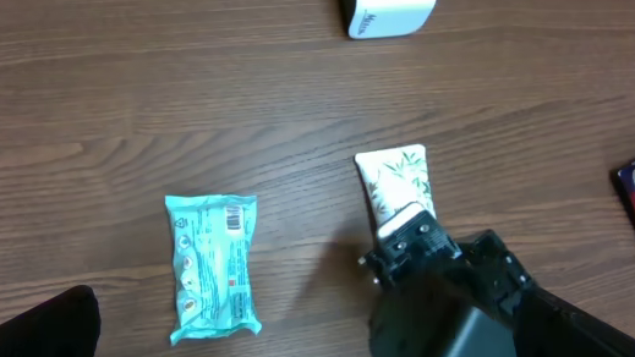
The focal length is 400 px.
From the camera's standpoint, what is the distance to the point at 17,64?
36.5 cm

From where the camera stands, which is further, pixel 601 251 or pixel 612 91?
pixel 612 91

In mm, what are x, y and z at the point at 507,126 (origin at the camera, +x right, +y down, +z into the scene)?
(222, -61, 472)

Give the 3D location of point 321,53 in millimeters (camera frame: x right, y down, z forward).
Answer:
(4, -138, 435)

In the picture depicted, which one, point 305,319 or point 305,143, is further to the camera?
point 305,143

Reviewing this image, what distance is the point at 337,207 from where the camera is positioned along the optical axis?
0.411 meters

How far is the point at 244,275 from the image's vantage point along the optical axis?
0.360m

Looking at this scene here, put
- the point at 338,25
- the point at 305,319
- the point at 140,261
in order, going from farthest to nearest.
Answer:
the point at 338,25 → the point at 305,319 → the point at 140,261

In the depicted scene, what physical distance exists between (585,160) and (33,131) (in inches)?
23.76

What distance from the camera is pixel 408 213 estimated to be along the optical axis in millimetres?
303

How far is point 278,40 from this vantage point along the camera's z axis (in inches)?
16.80

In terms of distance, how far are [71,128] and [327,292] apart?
0.962ft

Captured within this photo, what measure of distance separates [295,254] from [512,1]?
41.6 cm

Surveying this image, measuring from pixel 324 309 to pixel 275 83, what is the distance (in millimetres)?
236

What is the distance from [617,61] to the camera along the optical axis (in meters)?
0.524

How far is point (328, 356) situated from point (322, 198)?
15.2 centimetres

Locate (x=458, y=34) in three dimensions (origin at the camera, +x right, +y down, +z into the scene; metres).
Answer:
(0.168, -0.173, 0.478)

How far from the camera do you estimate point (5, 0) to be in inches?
14.63

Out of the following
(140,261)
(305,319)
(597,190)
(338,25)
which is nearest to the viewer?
(140,261)

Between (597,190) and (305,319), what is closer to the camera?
(305,319)

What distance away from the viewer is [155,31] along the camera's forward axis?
0.399 meters

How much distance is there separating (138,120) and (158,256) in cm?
13.3

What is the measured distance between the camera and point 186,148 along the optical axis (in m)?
0.387
